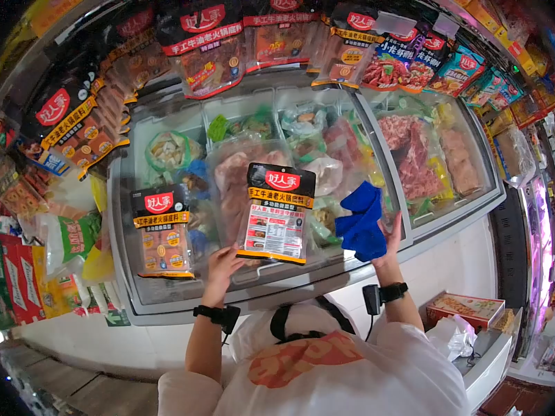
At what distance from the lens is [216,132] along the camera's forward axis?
2.690ft

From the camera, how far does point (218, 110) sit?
749 millimetres

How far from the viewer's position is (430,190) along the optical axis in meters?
0.745

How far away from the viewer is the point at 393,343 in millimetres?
256

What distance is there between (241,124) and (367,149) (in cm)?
53.1

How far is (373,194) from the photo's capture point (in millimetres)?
412

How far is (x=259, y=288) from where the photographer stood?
1.780ft

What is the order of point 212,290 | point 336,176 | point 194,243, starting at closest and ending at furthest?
1. point 212,290
2. point 194,243
3. point 336,176

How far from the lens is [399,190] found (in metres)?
0.605

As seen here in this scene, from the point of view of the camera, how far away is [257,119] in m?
0.838

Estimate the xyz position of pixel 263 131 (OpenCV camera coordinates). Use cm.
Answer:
(-5.7, -31.7, 84.4)

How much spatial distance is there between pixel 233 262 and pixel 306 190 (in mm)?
266

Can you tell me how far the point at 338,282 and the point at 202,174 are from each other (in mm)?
565

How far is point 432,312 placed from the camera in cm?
124.9

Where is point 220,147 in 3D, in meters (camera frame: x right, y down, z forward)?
(-0.205, -0.215, 0.721)

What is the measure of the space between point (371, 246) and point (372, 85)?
17.61 inches

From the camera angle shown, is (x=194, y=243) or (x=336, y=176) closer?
(x=194, y=243)

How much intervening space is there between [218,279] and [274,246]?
0.528ft

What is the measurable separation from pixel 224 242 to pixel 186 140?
394mm

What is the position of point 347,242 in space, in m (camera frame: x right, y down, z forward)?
(0.142, 0.069, 0.414)

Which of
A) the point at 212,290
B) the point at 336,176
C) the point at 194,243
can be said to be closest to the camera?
the point at 212,290

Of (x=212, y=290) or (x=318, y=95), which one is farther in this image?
(x=318, y=95)
